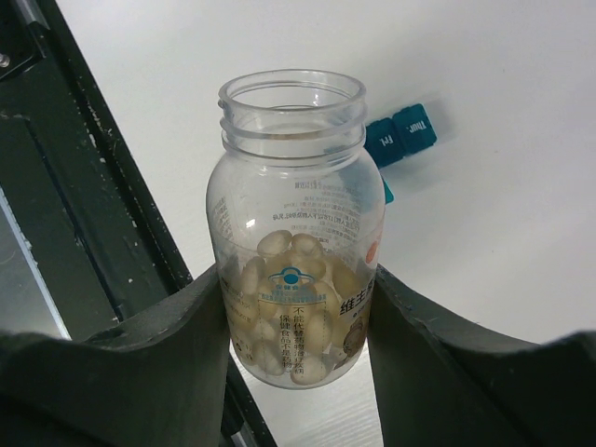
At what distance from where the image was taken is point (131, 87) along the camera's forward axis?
1.255ft

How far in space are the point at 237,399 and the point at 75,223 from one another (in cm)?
25.0

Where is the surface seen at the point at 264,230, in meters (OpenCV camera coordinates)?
(-0.009, 0.001, 0.092)

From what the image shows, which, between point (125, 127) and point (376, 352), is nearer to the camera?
point (376, 352)

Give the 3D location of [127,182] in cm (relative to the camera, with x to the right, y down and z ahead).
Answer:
(-18.7, -4.6, 38.7)

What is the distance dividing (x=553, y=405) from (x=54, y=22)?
53.3 centimetres

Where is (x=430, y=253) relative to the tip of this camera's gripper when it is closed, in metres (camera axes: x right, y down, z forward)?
(0.121, 0.009, 0.190)

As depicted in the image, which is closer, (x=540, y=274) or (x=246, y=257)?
(x=246, y=257)

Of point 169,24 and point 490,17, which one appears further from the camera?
point 169,24

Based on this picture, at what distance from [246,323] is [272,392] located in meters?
0.282

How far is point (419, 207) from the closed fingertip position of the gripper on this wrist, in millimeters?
224

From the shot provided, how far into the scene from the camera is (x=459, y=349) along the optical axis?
0.061 meters

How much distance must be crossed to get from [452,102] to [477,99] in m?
0.023

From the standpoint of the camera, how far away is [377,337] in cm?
11.8

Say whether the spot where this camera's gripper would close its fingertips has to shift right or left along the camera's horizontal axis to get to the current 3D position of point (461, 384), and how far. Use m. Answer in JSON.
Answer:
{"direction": "right", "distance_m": 0.026}

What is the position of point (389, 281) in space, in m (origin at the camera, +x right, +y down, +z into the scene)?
(0.028, 0.018, 0.115)

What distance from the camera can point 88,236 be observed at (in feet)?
1.254

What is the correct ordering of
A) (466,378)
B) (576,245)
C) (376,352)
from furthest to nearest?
(576,245) → (376,352) → (466,378)

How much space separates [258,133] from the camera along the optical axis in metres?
0.084

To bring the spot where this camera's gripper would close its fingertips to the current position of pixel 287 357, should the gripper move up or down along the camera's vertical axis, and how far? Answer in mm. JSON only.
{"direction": "down", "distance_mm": 24}

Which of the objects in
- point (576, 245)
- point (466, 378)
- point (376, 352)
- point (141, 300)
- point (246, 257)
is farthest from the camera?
point (141, 300)

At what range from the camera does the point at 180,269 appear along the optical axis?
1.238 feet

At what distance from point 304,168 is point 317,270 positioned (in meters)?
0.027

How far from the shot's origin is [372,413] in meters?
0.345

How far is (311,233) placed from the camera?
0.090 m

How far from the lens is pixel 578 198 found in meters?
0.323

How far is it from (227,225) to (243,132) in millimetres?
25
